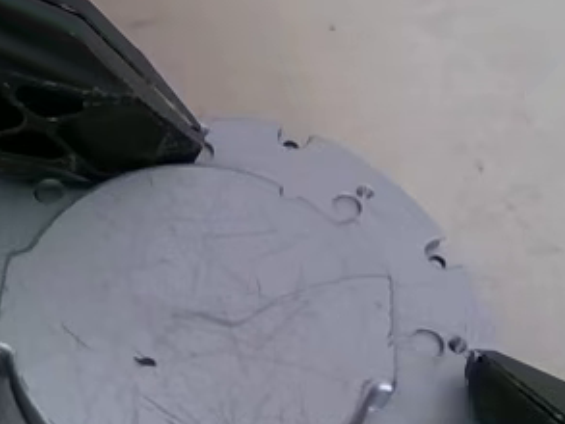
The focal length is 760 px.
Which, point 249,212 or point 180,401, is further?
point 249,212

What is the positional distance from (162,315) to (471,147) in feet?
0.371

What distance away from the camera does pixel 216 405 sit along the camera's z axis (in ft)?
0.315

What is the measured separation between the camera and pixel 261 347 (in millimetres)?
103

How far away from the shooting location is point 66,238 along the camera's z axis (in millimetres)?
109

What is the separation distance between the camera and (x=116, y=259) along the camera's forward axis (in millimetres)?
108

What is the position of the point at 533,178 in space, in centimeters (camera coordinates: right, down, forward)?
(5.7, -0.7, 19.1)

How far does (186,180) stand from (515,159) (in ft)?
0.326

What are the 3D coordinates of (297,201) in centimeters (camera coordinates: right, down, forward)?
(0.2, -0.2, 12.5)

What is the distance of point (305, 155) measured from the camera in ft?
0.454

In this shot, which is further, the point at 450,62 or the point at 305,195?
the point at 450,62

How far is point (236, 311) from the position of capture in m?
0.105

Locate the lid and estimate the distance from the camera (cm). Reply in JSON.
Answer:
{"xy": [205, 382], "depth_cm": 9.8}

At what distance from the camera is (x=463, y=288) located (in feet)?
0.393

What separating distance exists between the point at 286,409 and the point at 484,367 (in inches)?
1.04

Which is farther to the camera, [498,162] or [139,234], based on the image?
[498,162]

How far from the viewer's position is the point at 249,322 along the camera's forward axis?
105 millimetres

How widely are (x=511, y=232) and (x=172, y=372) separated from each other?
105 mm
